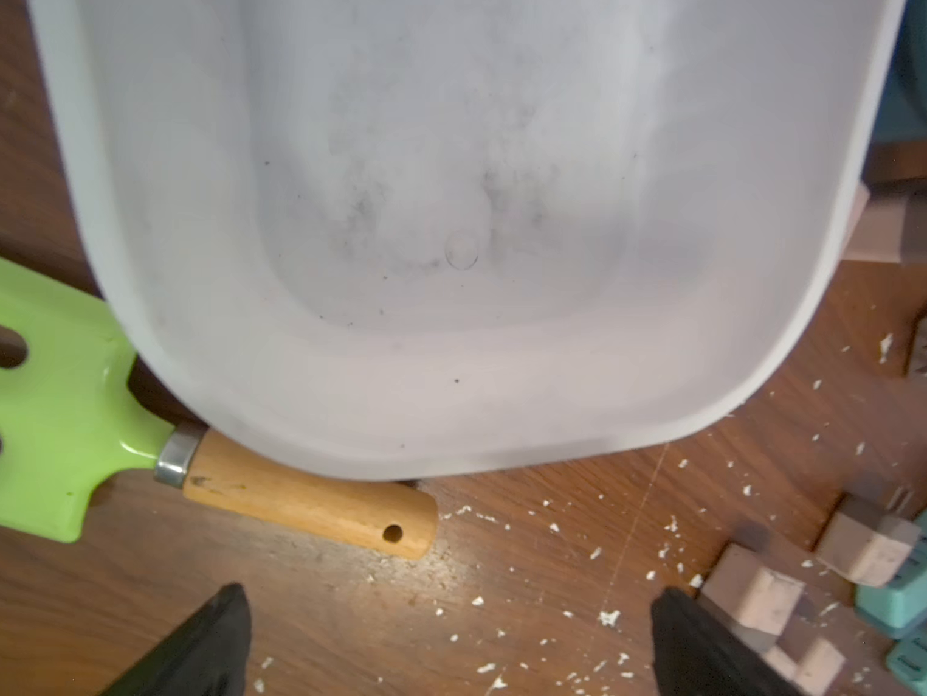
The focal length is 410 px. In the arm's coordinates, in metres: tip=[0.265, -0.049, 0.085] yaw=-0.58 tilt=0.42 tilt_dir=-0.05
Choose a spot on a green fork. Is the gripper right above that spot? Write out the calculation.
Green fork: at (19, 375)
Going straight down, the gripper lands at: (398, 480)
Offset right in the image: about -0.095 m
Offset up in the image: about 0.039 m
Image right, in the arm's axes = (cos(yaw), sin(yaw)) = (cos(-0.58), sin(-0.58)) = (0.836, -0.548)
Image up, in the arm's axes = (-sin(yaw), cos(yaw)) = (0.548, 0.836)
Move = offset right * image right + offset up * image up = -0.095 * (0.836, -0.548) + 0.039 * (0.548, 0.836) = (-0.058, 0.085) m
New position = tip + move = (0.265, -0.049) + (-0.058, 0.085) = (0.207, 0.036) m
Length of the move = sqrt((-0.058)^2 + 0.085^2) = 0.103 m
Lined up (within 0.02 m)? 0.103 >= 0.02, so no
